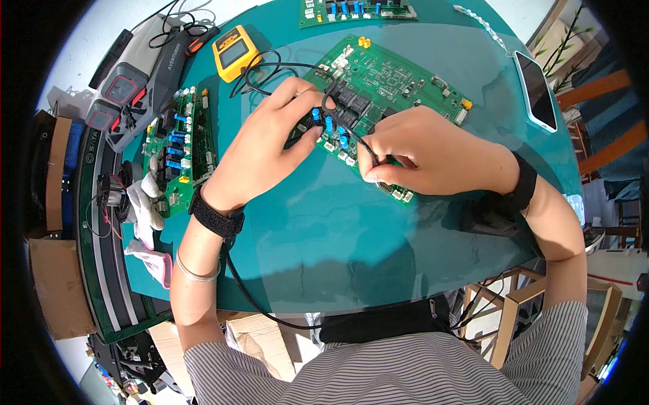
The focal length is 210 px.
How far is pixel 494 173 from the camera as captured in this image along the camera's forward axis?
0.132 metres

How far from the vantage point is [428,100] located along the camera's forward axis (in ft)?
0.712

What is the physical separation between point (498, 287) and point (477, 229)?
1.023 metres

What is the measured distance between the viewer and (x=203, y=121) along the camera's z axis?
0.838 ft

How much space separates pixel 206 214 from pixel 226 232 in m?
0.026

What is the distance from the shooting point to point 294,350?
1006mm

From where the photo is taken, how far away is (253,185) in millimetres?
174

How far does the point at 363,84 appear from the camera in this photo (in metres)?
0.227

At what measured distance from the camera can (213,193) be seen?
6.60 inches

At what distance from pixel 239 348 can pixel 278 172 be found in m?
0.806

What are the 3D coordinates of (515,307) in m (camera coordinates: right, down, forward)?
(0.523, 0.303, 0.389)

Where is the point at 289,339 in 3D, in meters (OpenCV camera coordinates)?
(-0.288, 0.773, 0.986)

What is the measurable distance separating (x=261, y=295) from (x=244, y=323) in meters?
0.595

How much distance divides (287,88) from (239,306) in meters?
0.296

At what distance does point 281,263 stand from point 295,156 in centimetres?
12.7

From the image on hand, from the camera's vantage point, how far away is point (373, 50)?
8.98 inches

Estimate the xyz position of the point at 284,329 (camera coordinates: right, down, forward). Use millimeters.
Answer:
(-301, 684, 967)

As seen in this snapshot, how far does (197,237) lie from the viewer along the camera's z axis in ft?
0.558
